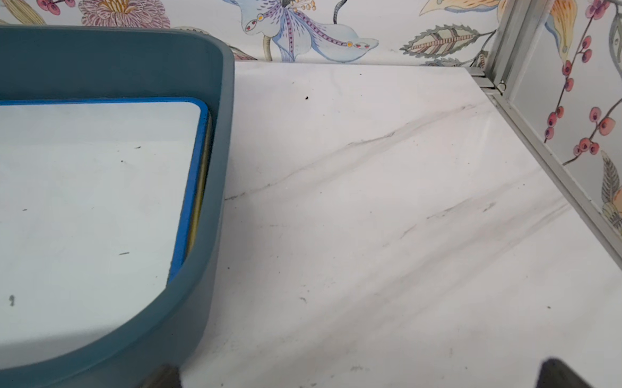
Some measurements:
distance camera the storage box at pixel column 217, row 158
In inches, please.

7.4in

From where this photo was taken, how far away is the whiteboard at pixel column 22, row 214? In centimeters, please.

22.8cm

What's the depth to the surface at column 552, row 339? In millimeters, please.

199mm

